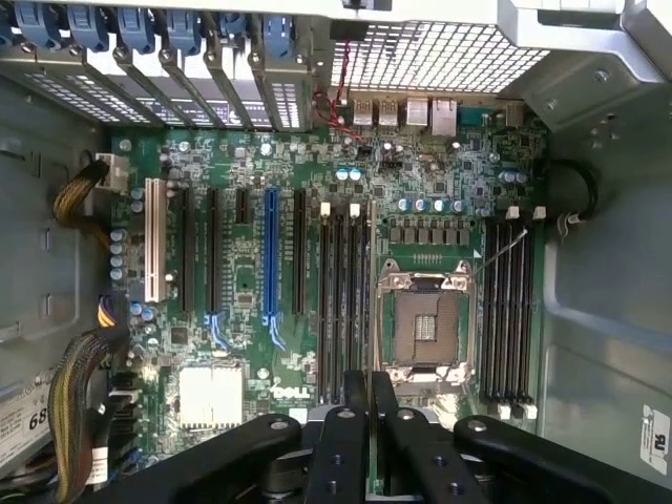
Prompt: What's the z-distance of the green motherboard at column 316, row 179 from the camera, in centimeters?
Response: Approximately 30.3 centimeters.

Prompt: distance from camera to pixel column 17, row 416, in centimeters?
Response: Approximately 21.7 centimeters.

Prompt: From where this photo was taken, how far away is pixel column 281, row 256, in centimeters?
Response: Approximately 30.3 centimeters.

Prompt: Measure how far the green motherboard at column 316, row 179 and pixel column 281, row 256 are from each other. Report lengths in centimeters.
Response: Approximately 6.2 centimeters.

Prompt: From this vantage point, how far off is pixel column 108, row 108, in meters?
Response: Approximately 0.251 meters.

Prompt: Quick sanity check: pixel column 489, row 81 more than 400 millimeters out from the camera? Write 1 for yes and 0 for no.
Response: 0

